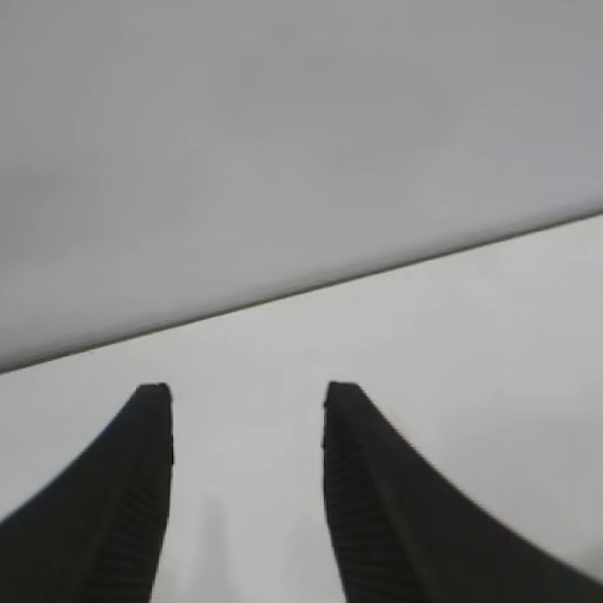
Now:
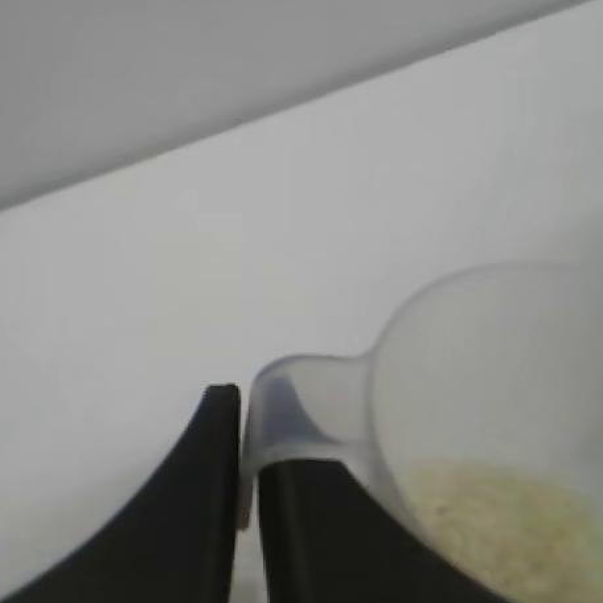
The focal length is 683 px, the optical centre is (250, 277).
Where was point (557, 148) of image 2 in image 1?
[506, 426]
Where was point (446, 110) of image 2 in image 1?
[414, 321]
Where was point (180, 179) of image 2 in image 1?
[124, 350]
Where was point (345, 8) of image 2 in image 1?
[340, 202]
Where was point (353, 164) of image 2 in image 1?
[309, 382]
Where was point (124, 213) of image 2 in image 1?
[58, 391]
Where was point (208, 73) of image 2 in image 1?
[175, 252]
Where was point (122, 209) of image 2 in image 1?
[55, 383]
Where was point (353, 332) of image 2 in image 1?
out of view
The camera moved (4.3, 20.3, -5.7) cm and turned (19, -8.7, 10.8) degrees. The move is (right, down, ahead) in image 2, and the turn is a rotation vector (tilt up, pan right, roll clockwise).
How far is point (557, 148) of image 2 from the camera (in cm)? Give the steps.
Same point in image 1: (506, 426)
Lens distortion: small
Corrected for the turn = (506, 426) rotated by (-19, 8.7, -10.8) degrees = (732, 639)
Shift in y = 639 - 148 = 491 px
Pixels from centre = 639 - 277 = 362 px
Depth = (focal length × move down - pixels from centre × move ahead) / shift = (683 × 20.3 - 362 × (-5.7)) / 491 = (13864.9 - (-2063.4)) / 491 = 15928.3 / 491 = 32.4 cm
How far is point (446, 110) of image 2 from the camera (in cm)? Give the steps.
Same point in image 1: (414, 321)
Lens distortion: small
Corrected for the turn = (414, 321) rotated by (-19, 8.7, -10.8) degrees = (576, 523)
Shift in y = 523 - 110 = 413 px
Pixels from centre = 523 - 277 = 246 px
Depth = (focal length × move down - pixels from centre × move ahead) / shift = (683 × 20.3 - 246 × (-5.7)) / 413 = (13864.9 - (-1402.2)) / 413 = 15267.1 / 413 = 37.0 cm
